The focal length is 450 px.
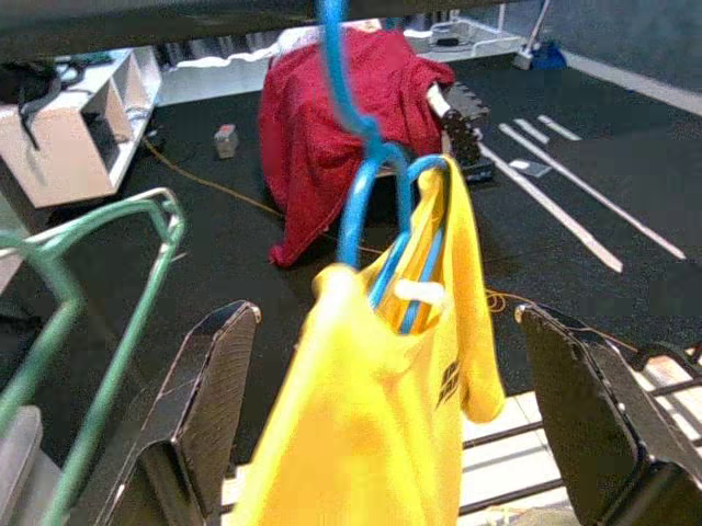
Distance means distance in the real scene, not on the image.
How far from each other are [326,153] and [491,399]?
3.000 feet

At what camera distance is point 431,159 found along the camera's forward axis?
235 mm

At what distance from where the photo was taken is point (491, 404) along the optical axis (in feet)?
1.509

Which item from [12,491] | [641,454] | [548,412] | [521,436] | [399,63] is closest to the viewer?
[641,454]

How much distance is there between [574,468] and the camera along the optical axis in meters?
0.084

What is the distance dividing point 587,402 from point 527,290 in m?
1.286

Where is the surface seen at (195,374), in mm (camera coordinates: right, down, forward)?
(-29, 20, 81)

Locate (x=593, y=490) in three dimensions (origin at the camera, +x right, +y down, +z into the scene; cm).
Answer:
(4.2, 4.0, 7.9)

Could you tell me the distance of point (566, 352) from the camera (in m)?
0.089

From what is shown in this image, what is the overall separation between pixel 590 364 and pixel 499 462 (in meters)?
0.979

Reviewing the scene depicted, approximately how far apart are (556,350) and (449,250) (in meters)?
0.179

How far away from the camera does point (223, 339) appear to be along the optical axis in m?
0.094

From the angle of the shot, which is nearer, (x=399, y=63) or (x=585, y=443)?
(x=585, y=443)

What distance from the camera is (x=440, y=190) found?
0.841ft

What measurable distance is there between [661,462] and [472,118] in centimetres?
132.5

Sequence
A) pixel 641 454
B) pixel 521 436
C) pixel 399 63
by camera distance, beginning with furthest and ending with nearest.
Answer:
1. pixel 399 63
2. pixel 521 436
3. pixel 641 454

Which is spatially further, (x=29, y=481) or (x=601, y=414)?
(x=29, y=481)

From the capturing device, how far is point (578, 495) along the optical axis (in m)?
0.084

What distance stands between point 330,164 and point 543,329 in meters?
1.184

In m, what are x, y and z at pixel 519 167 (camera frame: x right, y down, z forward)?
(0.663, -0.390, 1.823)

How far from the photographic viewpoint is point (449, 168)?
0.829 ft

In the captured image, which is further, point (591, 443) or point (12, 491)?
point (12, 491)

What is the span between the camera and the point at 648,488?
67 millimetres
